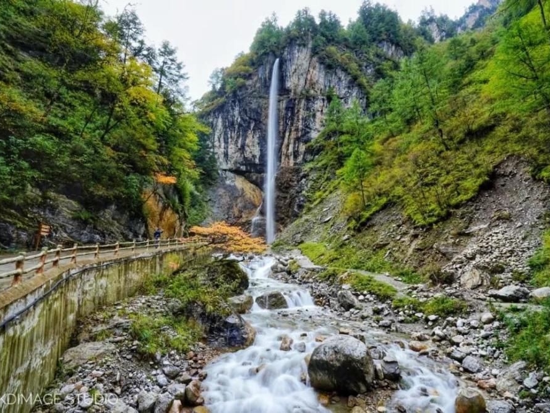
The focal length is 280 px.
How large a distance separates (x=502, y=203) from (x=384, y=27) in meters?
65.5

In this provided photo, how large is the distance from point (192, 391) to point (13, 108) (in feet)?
48.1

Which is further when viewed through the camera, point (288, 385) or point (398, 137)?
point (398, 137)

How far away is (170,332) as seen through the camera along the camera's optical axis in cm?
854

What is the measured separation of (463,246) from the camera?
12528 mm

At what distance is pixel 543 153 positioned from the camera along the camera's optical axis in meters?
12.9

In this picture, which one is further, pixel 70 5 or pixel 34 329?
pixel 70 5

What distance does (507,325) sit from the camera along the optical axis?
7.84 metres

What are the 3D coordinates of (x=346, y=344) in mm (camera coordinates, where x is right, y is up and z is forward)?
(1751, -3396, 6893)

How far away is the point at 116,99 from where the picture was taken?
1901 centimetres

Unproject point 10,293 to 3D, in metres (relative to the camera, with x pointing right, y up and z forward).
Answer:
(-4.44, -1.46, 4.68)

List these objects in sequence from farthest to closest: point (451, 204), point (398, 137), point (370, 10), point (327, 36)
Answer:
point (370, 10) > point (327, 36) > point (398, 137) > point (451, 204)

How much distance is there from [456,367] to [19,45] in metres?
26.5

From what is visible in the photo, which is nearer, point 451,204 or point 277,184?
point 451,204

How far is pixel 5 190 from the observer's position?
11.6 m

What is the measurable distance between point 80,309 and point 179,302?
9.86 ft

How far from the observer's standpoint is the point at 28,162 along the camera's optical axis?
43.1 feet

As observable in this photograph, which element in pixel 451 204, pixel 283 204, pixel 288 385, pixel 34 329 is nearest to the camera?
pixel 34 329

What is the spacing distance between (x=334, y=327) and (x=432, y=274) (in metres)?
5.03

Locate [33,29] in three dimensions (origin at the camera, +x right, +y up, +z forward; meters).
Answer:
(-15.46, 11.34, 17.87)

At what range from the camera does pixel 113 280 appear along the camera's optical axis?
10.5 metres

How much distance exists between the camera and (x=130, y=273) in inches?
476

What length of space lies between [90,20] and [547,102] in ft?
87.0
